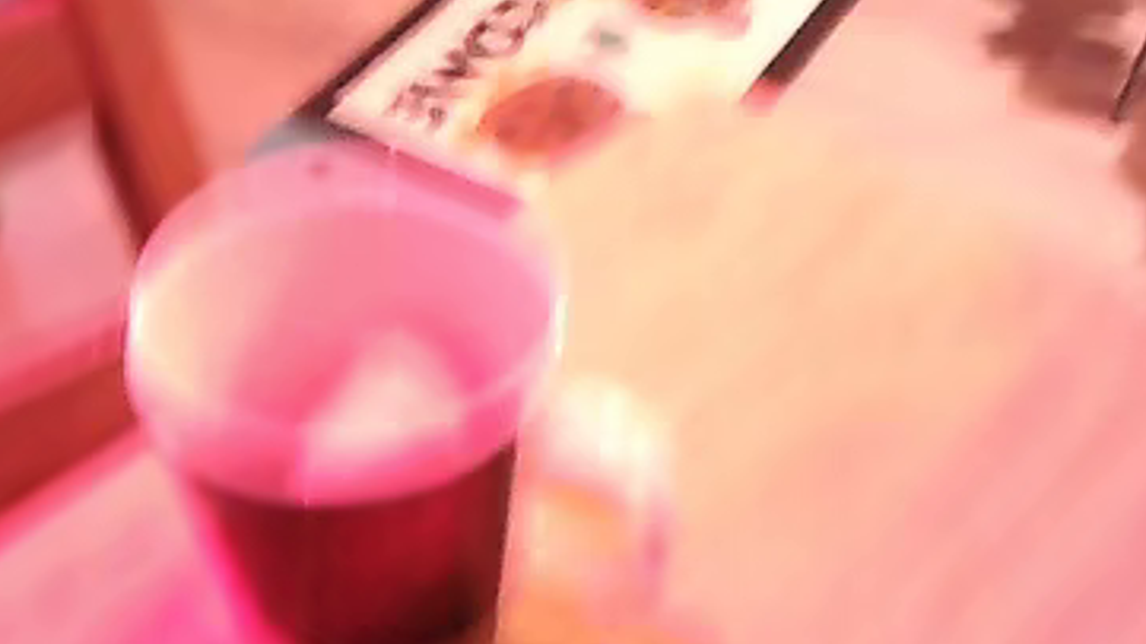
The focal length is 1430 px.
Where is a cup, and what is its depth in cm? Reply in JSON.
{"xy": [347, 325], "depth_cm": 30.8}
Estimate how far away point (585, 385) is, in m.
0.359
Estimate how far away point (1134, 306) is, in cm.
37.8
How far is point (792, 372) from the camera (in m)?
0.362
